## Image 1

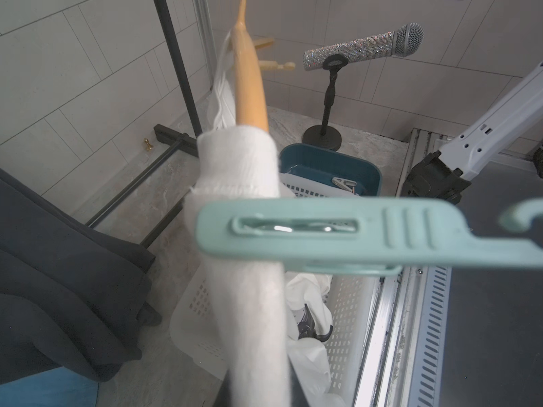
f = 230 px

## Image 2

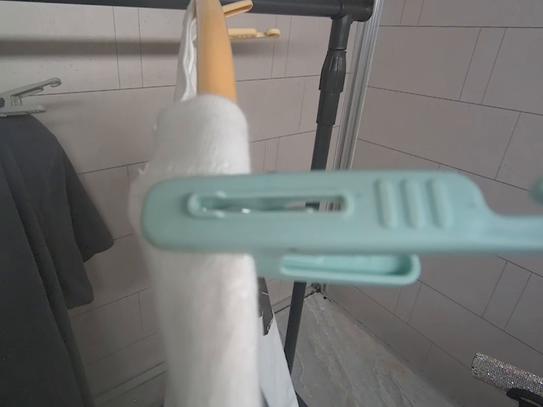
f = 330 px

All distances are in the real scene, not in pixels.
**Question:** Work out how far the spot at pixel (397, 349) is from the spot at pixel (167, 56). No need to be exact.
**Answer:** 85cm

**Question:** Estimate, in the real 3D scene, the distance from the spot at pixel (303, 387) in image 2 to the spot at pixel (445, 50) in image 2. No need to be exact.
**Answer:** 71cm

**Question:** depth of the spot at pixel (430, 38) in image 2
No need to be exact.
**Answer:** 71cm

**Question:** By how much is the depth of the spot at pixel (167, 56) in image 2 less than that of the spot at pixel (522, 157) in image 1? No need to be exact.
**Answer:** 13cm

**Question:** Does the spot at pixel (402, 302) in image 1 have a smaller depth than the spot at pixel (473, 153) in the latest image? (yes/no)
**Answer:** yes

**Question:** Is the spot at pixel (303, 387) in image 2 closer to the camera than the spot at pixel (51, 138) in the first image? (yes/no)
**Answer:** no

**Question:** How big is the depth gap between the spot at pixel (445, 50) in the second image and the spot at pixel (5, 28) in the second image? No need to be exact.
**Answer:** 34cm

